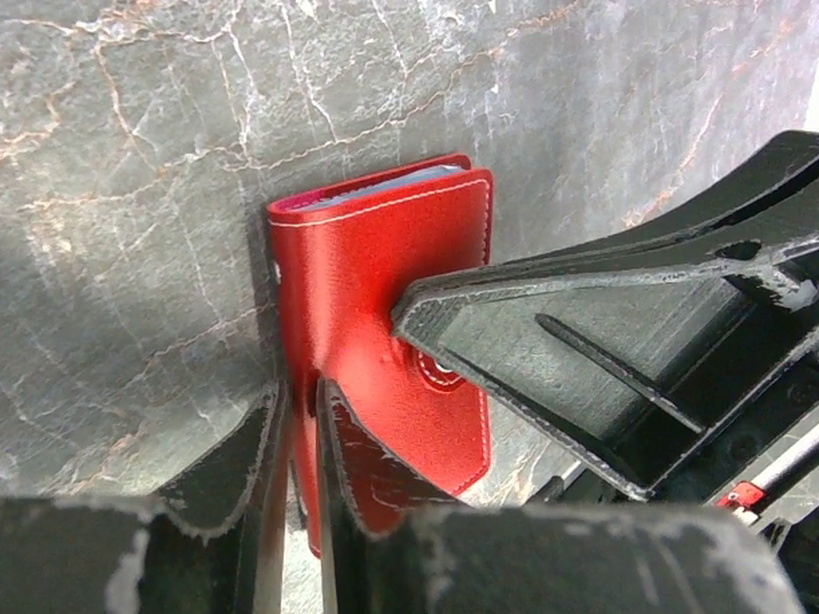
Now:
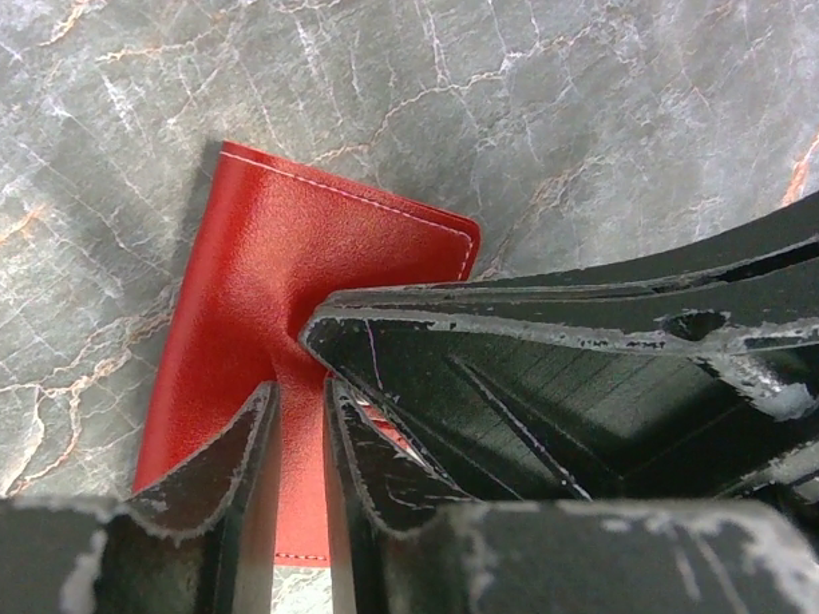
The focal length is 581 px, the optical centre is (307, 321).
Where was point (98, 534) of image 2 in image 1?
on the gripper
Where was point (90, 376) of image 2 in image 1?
out of view
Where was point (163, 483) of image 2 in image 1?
on the gripper
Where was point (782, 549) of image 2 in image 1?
on the gripper
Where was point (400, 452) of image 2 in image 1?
on the gripper
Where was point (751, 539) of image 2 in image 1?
on the gripper
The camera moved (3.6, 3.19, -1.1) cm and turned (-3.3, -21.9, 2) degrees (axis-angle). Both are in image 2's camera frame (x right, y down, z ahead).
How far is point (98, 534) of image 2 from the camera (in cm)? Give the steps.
Match in image 1: it moves with the camera, so can't triangulate
Depth by eye ≈ 3.3 cm
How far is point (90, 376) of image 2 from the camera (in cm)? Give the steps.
Match in image 1: out of view, so can't triangulate
Depth by eye ≈ 14.7 cm
